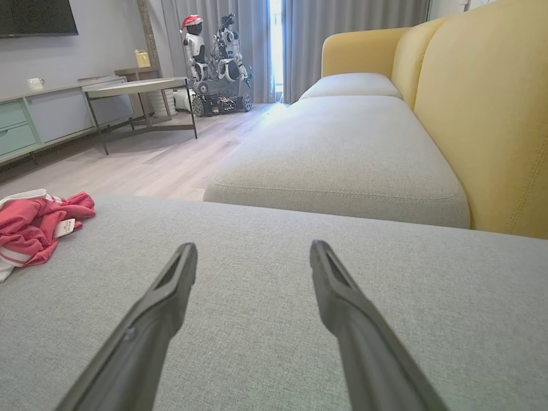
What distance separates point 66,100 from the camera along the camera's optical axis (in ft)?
6.947

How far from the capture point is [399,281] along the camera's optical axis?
0.905 feet

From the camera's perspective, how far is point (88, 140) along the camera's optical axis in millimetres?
2638

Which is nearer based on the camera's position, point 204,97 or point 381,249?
point 381,249

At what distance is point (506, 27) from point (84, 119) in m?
2.704

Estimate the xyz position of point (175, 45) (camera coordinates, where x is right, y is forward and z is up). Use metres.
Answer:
(-1.299, 3.729, 2.098)

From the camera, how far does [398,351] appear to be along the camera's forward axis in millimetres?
64

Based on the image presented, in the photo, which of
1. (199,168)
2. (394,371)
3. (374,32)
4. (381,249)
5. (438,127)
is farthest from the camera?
(374,32)

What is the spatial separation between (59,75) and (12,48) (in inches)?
15.63

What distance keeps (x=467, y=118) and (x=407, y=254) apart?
0.525 meters

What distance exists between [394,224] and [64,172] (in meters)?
2.176

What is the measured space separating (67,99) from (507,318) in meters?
2.786

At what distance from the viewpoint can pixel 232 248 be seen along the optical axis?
0.336 metres

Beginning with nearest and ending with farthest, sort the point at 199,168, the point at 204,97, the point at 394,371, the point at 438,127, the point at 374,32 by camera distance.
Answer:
the point at 394,371
the point at 438,127
the point at 199,168
the point at 374,32
the point at 204,97

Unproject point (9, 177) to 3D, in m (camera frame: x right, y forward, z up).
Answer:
(-1.899, 1.839, 0.213)

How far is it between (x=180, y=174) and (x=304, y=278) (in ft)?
5.019

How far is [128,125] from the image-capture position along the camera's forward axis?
297.3 cm

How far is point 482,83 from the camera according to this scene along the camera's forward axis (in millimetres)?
632

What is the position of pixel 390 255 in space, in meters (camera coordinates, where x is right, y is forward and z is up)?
(0.127, 0.316, -0.055)

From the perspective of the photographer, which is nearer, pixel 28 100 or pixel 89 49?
pixel 28 100

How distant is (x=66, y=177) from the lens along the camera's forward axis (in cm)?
174.6

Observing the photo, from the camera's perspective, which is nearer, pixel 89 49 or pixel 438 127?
pixel 438 127

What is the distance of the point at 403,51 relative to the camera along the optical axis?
76.44 inches
